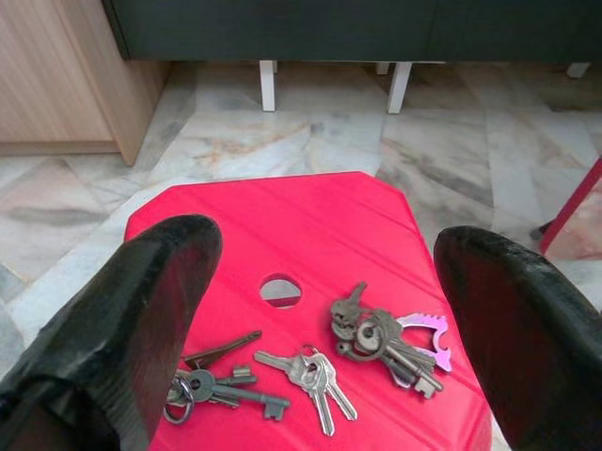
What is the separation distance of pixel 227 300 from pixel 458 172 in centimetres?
89.7

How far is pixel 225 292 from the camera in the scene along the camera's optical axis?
0.950ft

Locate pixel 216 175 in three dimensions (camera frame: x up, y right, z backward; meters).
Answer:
(0.122, -0.214, -1.001)

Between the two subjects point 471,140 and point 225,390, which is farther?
point 471,140

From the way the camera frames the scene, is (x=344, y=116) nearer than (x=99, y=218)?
No

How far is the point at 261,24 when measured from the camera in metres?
0.891

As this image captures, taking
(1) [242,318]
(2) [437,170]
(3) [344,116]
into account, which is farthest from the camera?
(3) [344,116]

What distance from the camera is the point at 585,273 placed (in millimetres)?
813

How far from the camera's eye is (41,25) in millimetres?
731

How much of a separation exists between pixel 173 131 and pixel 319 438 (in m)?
1.055

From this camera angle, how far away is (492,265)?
0.247 ft

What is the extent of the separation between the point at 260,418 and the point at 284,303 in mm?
83

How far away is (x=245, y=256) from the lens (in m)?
0.312

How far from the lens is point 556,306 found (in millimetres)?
61

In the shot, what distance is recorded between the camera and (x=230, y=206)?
0.348m

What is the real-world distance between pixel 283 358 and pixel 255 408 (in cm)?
3.5

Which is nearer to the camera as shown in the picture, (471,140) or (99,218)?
(99,218)

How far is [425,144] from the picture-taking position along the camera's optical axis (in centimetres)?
109.2

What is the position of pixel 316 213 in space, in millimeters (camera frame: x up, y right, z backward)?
(7, 17, -340)

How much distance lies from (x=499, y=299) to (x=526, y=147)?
1212 millimetres

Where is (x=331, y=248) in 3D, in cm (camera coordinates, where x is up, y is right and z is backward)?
(-2.3, 2.9, -31.6)

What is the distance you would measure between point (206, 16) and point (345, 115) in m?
0.499

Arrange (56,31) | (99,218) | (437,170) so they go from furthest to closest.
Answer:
1. (437,170)
2. (99,218)
3. (56,31)
